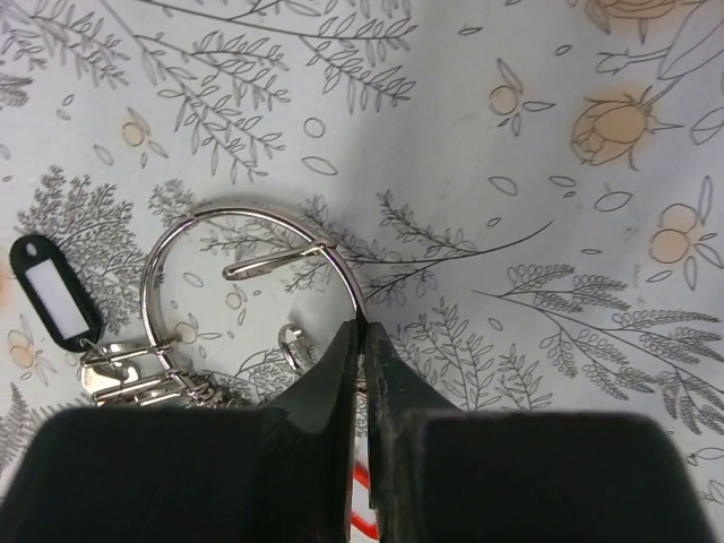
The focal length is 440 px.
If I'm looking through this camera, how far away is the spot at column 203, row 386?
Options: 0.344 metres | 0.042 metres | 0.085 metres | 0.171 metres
0.171 metres
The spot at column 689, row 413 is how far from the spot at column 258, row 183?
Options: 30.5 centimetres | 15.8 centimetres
15.8 centimetres
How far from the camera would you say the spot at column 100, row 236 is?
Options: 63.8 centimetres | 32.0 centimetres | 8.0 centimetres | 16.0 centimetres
16.0 centimetres
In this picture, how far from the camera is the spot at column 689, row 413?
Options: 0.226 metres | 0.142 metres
0.142 metres
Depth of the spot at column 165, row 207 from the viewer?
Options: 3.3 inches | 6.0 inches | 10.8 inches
6.0 inches
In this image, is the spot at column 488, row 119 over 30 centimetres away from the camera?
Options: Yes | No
No
